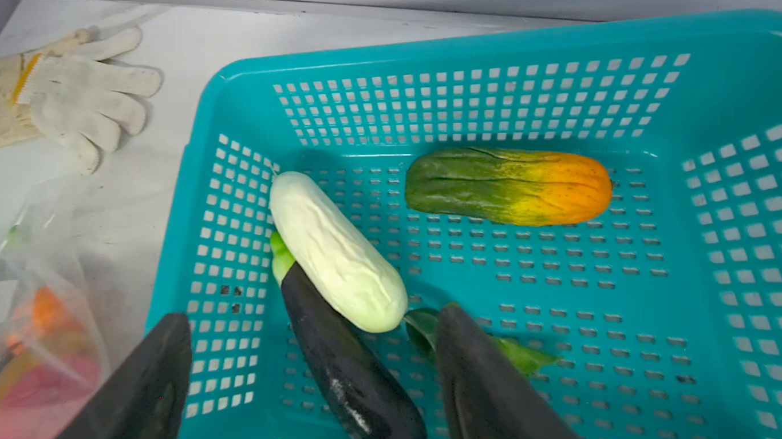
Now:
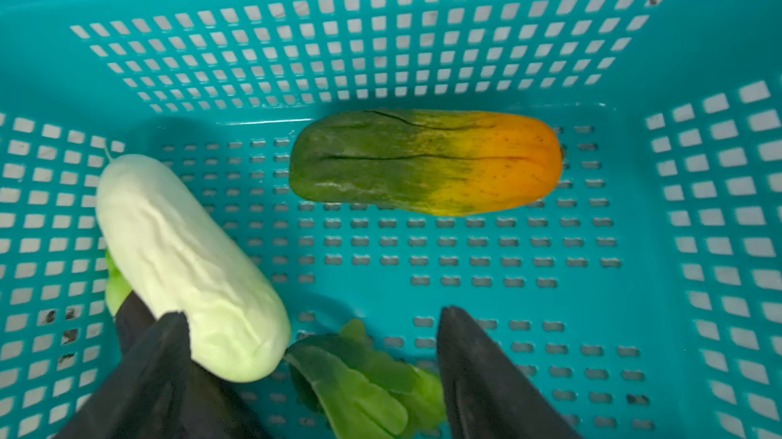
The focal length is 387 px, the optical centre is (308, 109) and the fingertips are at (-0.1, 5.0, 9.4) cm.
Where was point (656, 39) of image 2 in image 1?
[679, 105]
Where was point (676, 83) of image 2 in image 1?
[699, 136]
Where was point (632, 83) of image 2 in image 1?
[667, 135]
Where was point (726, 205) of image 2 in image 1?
[740, 224]
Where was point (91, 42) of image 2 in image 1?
[281, 95]
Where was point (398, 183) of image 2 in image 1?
[489, 197]
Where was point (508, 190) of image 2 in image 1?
[570, 205]
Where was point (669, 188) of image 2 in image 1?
[701, 215]
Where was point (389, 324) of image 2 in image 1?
[480, 308]
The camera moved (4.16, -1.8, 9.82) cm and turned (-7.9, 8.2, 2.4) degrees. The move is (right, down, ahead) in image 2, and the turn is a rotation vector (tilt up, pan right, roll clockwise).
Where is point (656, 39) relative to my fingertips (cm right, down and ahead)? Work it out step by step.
Match in image 1: (679, 105)
Lens distortion: small
Without the rotation = (679, 105) rotated by (7.9, -8.2, -2.4) degrees = (587, 42)
Shift in x = 587 − 656 = -69 px
Pixels from centre = 587 − 308 = 279 px
Depth = (focal length × move right − pixels from centre × move ahead) / shift = (387 × 4.16 − 279 × 9.82) / (-69) = (1609.92 − 2739.78) / (-69) = -1129.86 / (-69) = 16.4 cm
Right of the camera ≈ 14.8 cm
Down from the camera ≈ -2.8 cm
Offset = (right, down, depth) − fingertips = (14.8, -2.8, 16.4) − (-0.1, 5.0, 9.4) = (14.9, -7.8, 7.0) cm
Between the fingers? no
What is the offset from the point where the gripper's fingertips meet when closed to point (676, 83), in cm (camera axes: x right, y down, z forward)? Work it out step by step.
Match in image 1: (699, 136)
Lens distortion: small
Without the rotation = (699, 136) rotated by (7.9, -8.2, -2.4) degrees = (601, 69)
Shift in x = 601 − 676 = -75 px
Pixels from centre = 601 − 308 = 293 px
Depth = (focal length × move right − pixels from centre × move ahead) / shift = (387 × 4.16 − 293 × 9.82) / (-75) = (1609.92 − 2877.26) / (-75) = -1267.34 / (-75) = 16.9 cm
Right of the camera = (x − centre x) × depth / focal length = (676 − 308) × 16.9 / 387 = 16.1 cm
Down from the camera = (y − centre y) × depth / focal length = (83 − 109) × 16.9 / 387 = -1.1 cm
Offset = (right, down, depth) − fingertips = (16.1, -1.1, 16.9) − (-0.1, 5.0, 9.4) = (16.2, -6.1, 7.5) cm
Between the fingers? no
